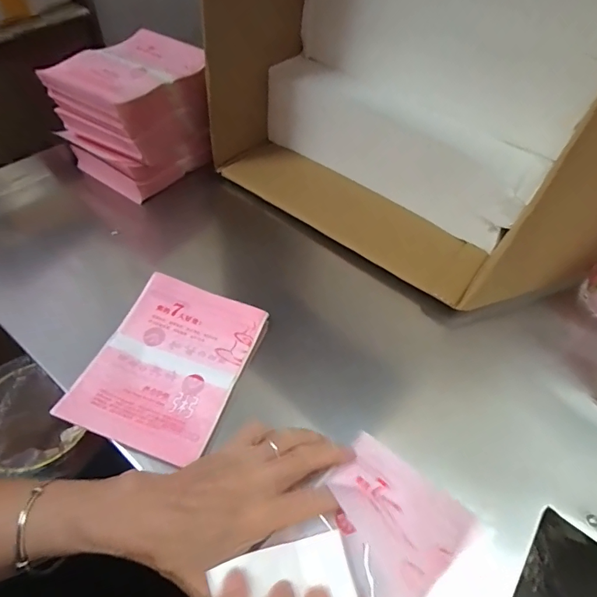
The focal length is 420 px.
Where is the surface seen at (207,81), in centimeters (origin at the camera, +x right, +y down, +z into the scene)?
(-10.8, -25.7, 49.2)

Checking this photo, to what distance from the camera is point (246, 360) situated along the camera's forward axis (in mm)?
393

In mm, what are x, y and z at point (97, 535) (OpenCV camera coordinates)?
(-130, 153, 268)

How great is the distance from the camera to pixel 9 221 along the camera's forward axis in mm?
737

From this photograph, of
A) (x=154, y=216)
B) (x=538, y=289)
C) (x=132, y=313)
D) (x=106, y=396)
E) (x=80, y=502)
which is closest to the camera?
(x=80, y=502)

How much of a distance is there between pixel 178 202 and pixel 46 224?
352 millimetres

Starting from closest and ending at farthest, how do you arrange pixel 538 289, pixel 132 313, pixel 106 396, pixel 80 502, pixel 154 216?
pixel 80 502
pixel 106 396
pixel 132 313
pixel 538 289
pixel 154 216

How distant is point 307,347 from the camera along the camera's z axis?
0.736 m

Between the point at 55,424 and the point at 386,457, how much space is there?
729mm

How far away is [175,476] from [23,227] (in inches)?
25.77

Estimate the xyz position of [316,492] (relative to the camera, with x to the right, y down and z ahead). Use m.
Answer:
(0.013, 0.141, 0.303)

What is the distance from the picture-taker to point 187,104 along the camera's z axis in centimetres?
51.7

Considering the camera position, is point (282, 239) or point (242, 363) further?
point (282, 239)

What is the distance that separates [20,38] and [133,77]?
8.10 inches

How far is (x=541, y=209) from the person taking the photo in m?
0.329

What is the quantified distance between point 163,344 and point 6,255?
1.827ft

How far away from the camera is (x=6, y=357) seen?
32.93 inches

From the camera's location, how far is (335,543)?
12.00 inches

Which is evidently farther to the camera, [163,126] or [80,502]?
[163,126]

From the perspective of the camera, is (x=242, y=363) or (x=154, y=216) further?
(x=154, y=216)

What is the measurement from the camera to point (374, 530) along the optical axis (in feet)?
1.038

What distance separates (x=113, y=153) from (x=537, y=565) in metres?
0.606

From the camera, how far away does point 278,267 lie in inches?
24.56
